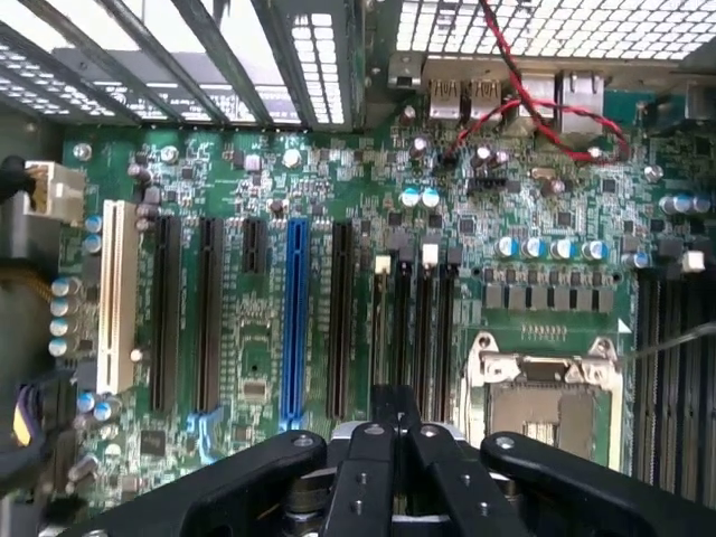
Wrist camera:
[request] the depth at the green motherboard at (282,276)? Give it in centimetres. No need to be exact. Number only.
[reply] 21
